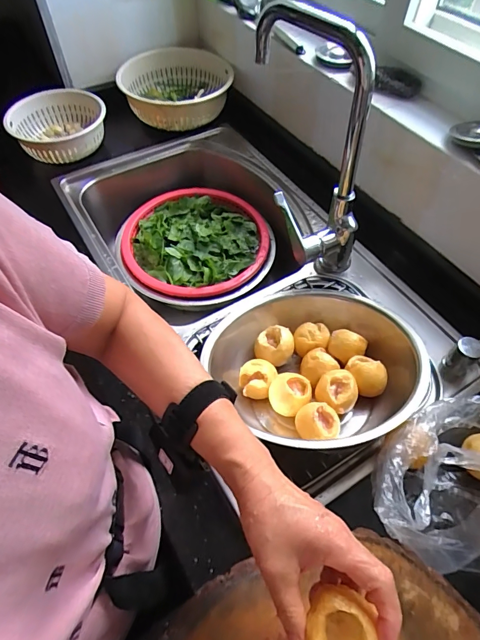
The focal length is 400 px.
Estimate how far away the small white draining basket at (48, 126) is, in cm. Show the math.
Endpoints: (3, 126), (104, 126)
Real span ≈ 23.5 cm
Span in the image = 104 − 3 = 101 px
Distance = focal length × real span ÷ span in the image = 400 × 23.5 ÷ 101 = 93.1 cm
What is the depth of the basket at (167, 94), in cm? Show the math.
Endpoints: (115, 80), (233, 80)
Real span ≈ 29.8 cm
Span in the image = 233 − 115 = 118 px
Distance = focal length × real span ÷ span in the image = 400 × 29.8 ÷ 118 = 101.0 cm
